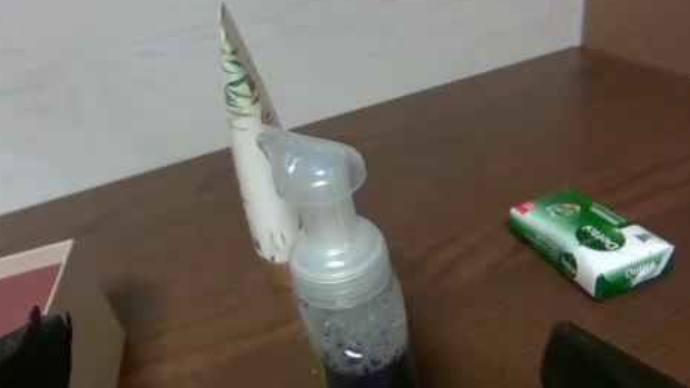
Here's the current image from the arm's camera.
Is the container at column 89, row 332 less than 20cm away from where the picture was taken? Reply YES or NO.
NO
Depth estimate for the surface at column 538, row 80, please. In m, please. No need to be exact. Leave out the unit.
0.63
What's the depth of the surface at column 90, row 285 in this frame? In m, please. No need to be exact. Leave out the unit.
0.31
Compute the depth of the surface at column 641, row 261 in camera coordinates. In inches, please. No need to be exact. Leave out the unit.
12
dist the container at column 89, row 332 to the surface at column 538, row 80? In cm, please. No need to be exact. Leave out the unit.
58
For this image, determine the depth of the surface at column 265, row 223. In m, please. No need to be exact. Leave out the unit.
0.34
